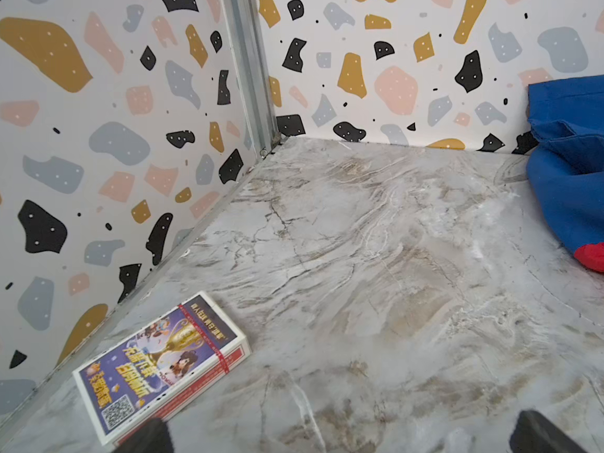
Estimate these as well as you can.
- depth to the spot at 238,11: 46 centimeters
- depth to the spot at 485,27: 39 centimeters
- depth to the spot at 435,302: 25 centimeters
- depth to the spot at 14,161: 28 centimeters
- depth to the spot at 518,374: 20 centimeters
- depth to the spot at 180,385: 21 centimeters
